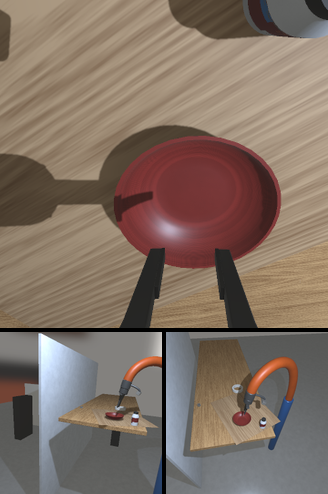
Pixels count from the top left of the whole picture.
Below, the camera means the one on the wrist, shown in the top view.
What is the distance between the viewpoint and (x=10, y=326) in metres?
0.368

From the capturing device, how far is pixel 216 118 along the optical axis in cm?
20.0

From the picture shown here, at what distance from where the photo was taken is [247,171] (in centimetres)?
20.7

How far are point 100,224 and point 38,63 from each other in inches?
6.18

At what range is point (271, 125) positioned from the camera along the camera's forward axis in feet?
0.654

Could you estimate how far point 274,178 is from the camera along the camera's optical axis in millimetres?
185

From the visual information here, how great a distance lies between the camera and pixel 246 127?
20.2 centimetres

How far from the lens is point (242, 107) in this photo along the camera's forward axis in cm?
19.4

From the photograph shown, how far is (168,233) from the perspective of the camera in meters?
0.248

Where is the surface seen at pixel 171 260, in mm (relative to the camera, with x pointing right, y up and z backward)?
(8, -93, -240)

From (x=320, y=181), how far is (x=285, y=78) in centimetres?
10.9

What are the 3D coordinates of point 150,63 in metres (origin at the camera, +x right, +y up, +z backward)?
(-0.009, 0.074, -0.185)

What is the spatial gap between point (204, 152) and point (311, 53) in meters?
0.109

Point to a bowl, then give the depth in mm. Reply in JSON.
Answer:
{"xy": [197, 200], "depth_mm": 237}
